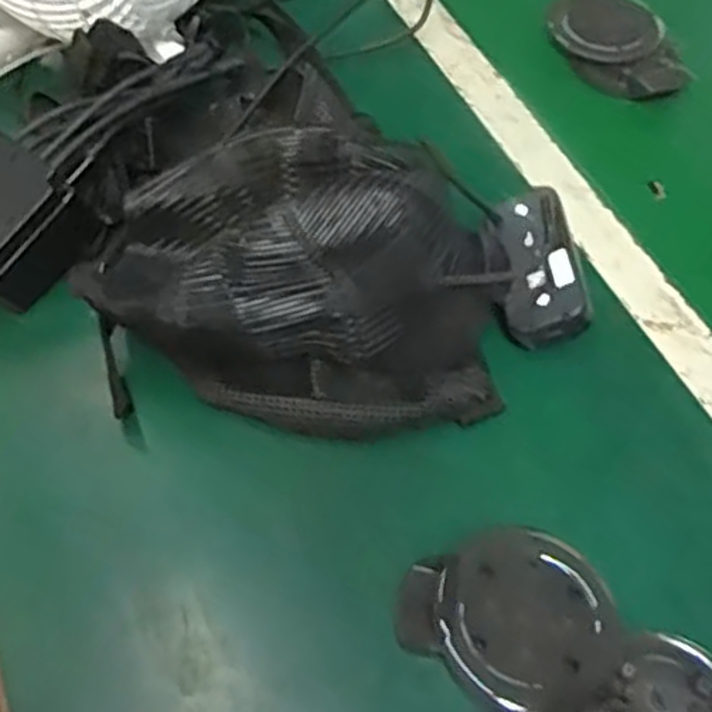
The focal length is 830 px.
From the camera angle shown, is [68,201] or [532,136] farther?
[532,136]

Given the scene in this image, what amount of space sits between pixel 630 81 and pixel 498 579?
1.401 feet

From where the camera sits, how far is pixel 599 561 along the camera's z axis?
1.457 ft

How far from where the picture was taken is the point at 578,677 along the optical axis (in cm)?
37.1

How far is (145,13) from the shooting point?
1.874 feet

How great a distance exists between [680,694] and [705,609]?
0.05 metres

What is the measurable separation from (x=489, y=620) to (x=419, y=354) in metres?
0.15

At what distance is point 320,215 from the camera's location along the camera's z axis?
44.6 centimetres

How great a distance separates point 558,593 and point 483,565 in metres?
0.04

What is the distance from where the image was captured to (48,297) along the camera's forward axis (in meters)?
0.51

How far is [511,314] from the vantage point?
0.49 m

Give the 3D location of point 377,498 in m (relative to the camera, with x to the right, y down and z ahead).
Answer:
(0.012, 0.079, 0.454)

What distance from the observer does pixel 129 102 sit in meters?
0.52

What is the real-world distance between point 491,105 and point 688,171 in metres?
0.49

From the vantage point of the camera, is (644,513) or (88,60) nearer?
(644,513)

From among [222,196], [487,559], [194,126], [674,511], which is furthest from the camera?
[194,126]

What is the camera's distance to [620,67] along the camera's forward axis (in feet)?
2.12

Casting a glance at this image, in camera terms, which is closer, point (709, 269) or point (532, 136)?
point (532, 136)

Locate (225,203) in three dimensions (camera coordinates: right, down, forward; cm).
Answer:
(-7.6, -8.9, 49.5)

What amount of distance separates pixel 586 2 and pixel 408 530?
0.46 meters

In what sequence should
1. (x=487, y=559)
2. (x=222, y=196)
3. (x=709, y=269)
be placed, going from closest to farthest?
(x=487, y=559) → (x=222, y=196) → (x=709, y=269)

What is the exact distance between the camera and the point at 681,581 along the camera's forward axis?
0.43 metres

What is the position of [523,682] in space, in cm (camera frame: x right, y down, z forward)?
(7.6, 14.9, 37.0)
